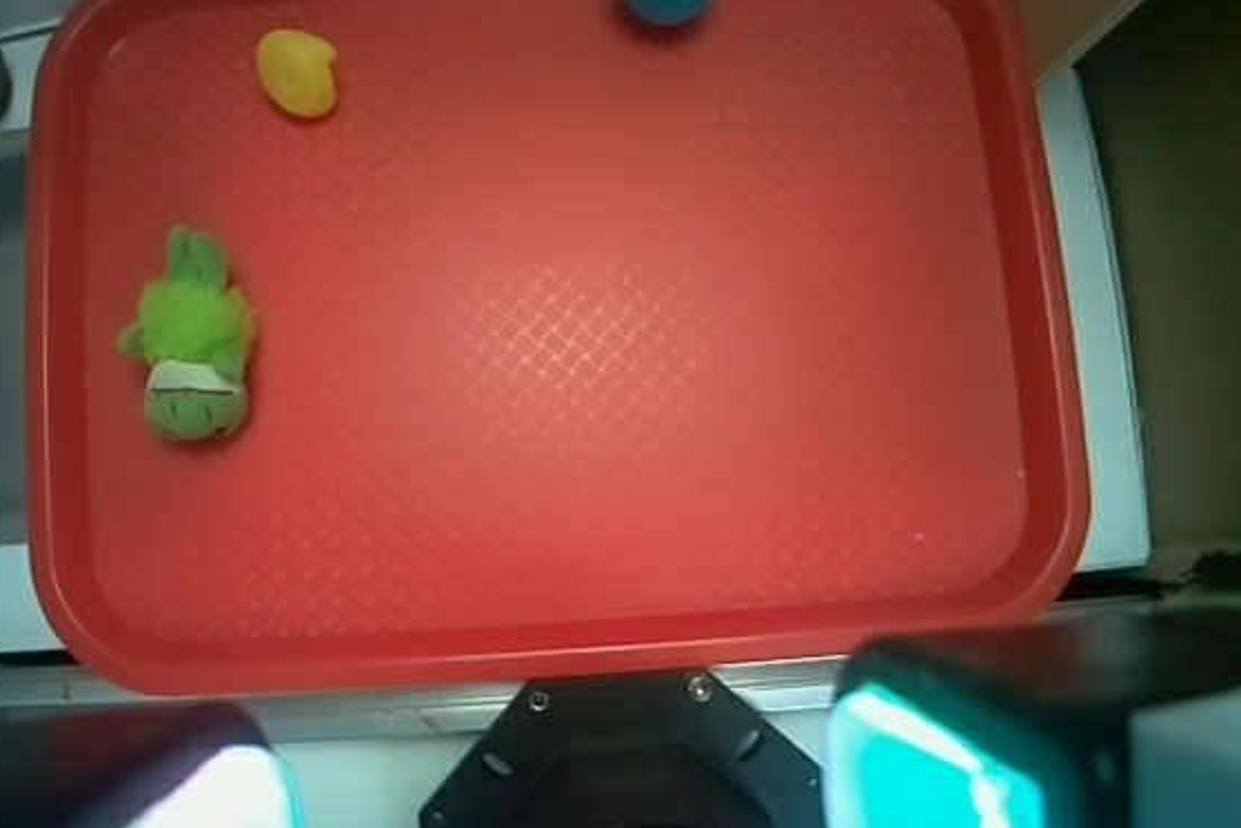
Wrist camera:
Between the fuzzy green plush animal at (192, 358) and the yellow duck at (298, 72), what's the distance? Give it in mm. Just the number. 120
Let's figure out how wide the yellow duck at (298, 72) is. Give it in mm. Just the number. 30
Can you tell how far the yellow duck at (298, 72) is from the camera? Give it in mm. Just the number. 273
